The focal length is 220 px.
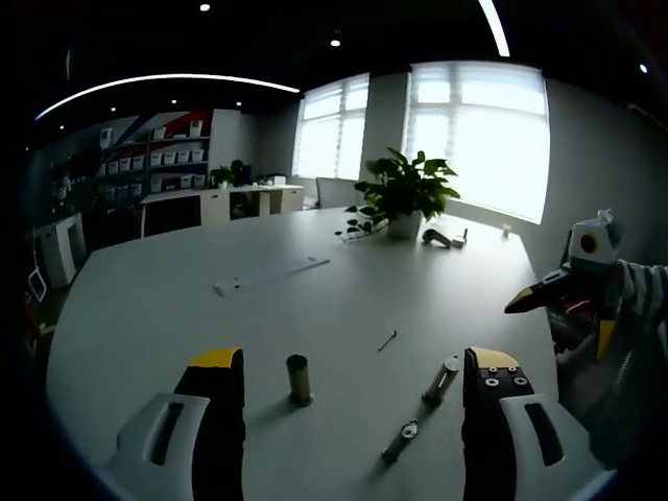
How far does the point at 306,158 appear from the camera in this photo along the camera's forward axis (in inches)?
148.47

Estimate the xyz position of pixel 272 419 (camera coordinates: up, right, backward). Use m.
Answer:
(-0.166, -0.078, -0.169)

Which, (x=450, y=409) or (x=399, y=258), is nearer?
(x=450, y=409)

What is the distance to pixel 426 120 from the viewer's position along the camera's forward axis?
7.293ft

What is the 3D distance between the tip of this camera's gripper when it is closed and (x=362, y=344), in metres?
0.194

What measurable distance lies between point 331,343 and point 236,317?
0.160 metres

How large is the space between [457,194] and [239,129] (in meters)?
5.389

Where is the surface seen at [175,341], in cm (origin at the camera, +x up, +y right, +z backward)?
(-12.5, -25.1, -22.7)

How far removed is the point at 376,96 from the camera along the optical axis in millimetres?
2488

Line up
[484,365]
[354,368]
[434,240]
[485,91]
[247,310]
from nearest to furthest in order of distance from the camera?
1. [484,365]
2. [354,368]
3. [247,310]
4. [434,240]
5. [485,91]

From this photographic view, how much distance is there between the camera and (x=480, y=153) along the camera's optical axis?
1.930 m

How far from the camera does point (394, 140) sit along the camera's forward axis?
8.183 feet

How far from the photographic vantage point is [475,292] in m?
0.474

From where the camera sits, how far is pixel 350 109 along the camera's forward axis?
2958 millimetres

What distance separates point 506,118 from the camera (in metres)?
1.599

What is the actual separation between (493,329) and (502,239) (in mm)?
1136

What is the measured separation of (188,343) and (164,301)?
146mm

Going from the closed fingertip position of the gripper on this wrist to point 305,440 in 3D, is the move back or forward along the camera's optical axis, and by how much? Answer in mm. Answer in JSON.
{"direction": "forward", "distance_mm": 36}

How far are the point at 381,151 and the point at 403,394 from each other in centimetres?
288.0

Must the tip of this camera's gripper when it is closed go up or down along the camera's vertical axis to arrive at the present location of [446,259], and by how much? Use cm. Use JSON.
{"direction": "up", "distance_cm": 4.4}

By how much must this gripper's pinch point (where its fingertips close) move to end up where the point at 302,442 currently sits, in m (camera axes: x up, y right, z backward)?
(-0.118, -0.048, -0.034)

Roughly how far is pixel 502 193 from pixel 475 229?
40.22 inches

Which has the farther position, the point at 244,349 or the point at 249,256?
the point at 249,256

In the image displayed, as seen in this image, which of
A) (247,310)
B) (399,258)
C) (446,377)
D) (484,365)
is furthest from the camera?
(399,258)

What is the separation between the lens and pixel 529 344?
0.282 metres

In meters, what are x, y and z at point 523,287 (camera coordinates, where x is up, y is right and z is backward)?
(-0.099, 0.529, -0.514)

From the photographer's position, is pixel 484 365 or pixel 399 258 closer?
pixel 484 365
